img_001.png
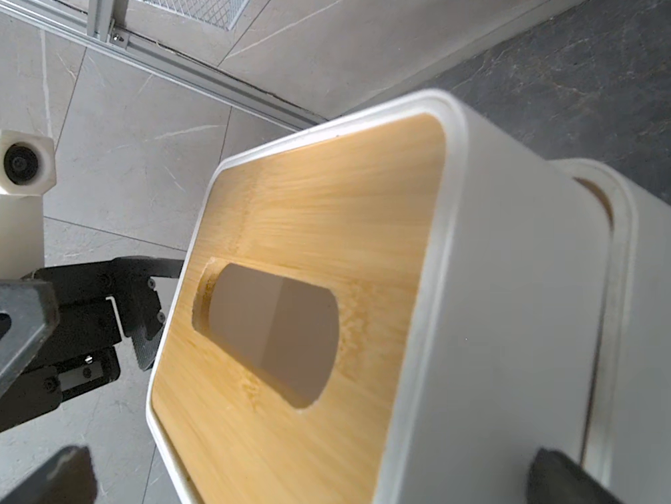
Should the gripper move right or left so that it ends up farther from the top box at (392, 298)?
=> left
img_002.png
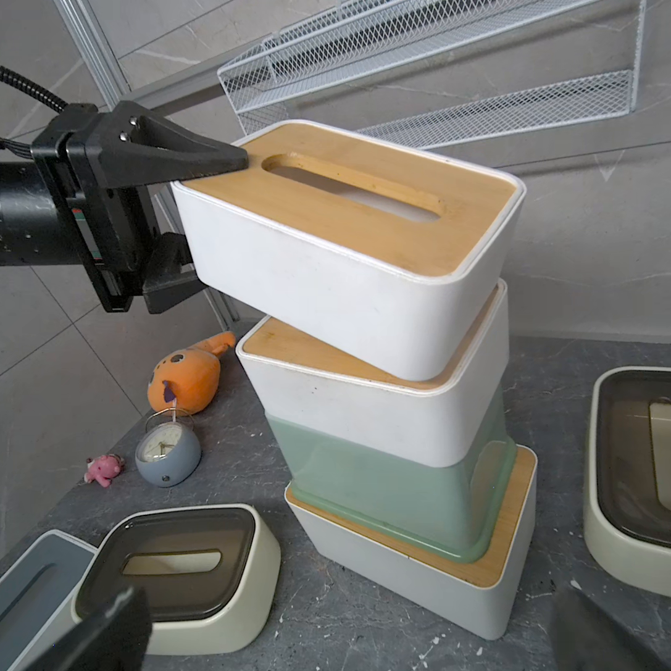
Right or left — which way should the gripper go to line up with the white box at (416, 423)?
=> right
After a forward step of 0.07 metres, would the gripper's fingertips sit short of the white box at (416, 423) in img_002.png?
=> yes
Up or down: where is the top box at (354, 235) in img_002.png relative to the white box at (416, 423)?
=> up
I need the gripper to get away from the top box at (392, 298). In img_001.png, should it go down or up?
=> down
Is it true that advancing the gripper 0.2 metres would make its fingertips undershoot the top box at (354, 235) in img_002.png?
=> no
